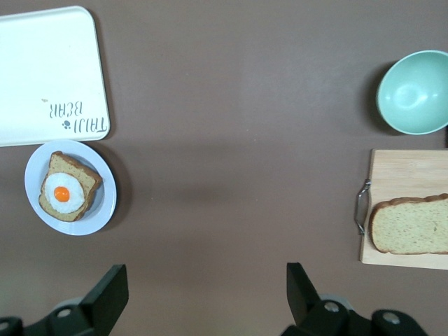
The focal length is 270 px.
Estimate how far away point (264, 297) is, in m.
0.61
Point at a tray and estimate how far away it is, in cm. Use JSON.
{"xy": [52, 84], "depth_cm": 58.2}
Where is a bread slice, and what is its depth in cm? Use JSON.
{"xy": [61, 162], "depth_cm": 56.7}
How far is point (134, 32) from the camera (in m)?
0.54
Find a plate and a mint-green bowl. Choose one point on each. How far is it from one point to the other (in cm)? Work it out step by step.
Plate: at (100, 213), depth: about 60.1 cm
Mint-green bowl: at (413, 90), depth: about 47.6 cm
Offset across the image: about 65.6 cm
Depth offset = 60.1 - 47.6 = 12.5 cm
Distance = sqrt(offset across the image^2 + depth offset^2) = sqrt(65.6^2 + 12.5^2) = 66.8 cm
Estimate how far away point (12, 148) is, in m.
0.63
